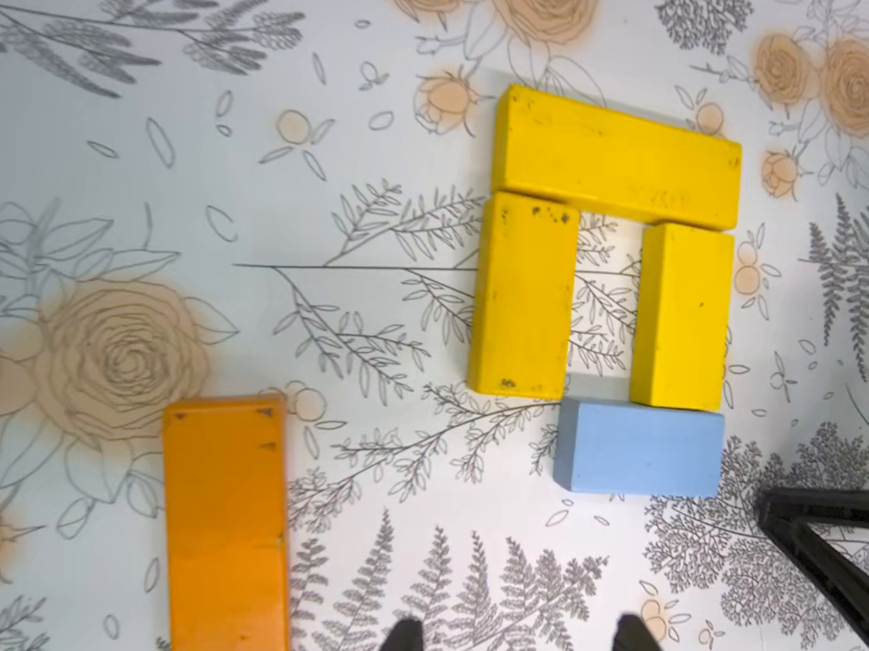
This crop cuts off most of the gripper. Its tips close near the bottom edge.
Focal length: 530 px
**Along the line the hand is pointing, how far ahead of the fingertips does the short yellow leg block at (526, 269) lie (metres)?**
0.096

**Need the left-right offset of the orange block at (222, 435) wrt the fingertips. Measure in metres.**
left by 0.076

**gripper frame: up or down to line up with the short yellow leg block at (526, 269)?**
up

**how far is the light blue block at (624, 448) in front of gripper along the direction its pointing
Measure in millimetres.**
82

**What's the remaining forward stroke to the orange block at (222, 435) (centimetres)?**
5.3

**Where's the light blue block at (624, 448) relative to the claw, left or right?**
right

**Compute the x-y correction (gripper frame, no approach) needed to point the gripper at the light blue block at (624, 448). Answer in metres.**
right by 0.039 and down by 0.023

